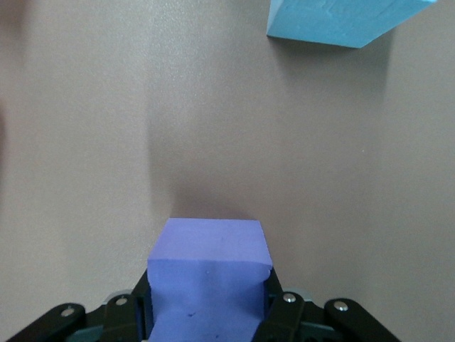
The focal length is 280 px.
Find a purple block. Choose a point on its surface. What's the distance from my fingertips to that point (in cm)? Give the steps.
Where the fingertips would meet: pixel (211, 272), depth ≈ 16.4 cm
Purple block: pixel (209, 268), depth ≈ 12.4 cm
Forward = object depth - fingertip depth = 12.4 - 16.4 = -4.0 cm
Right of the fingertips ≈ 0.2 cm
Down from the fingertips ≈ -1.6 cm
Straight-line distance = √(forward² + right² + down²) = √((-4.0)² + 0.2² + (-1.6)²) = 4.3 cm
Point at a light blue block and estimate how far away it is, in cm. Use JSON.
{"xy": [345, 23], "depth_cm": 13.7}
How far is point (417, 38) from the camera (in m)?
0.167
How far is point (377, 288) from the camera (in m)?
0.193
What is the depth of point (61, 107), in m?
0.170
